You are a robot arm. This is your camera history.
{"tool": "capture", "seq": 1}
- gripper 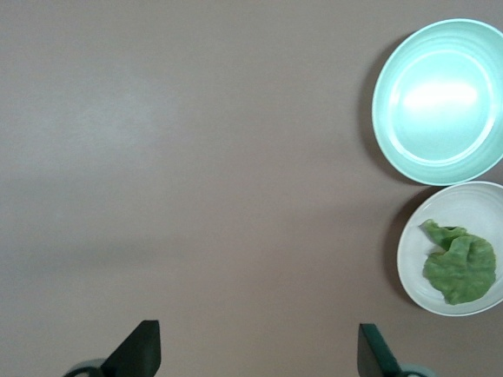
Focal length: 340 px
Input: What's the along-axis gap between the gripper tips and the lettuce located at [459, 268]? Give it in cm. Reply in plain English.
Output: The remaining forward travel before the fingers are even with the lettuce located at [459, 268] is 30.7 cm.
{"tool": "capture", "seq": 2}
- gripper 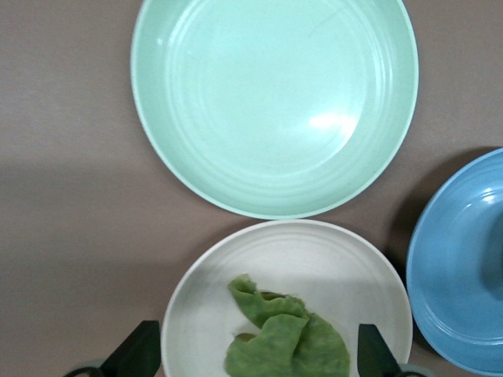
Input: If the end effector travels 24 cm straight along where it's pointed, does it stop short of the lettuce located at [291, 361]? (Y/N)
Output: N.
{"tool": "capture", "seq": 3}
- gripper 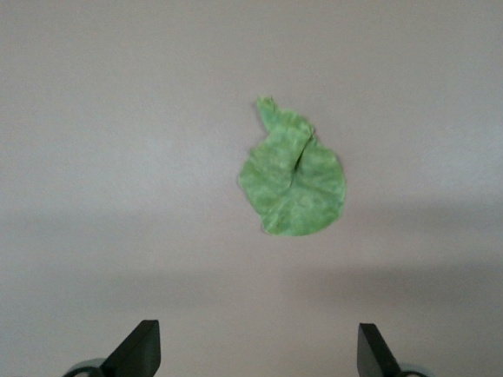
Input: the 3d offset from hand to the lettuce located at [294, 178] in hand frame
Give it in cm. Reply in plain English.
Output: Along the gripper's own axes, the lettuce located at [294, 178] is offset from the fingertips by 2.5 cm to the right, 8.1 cm up and 19.4 cm forward.
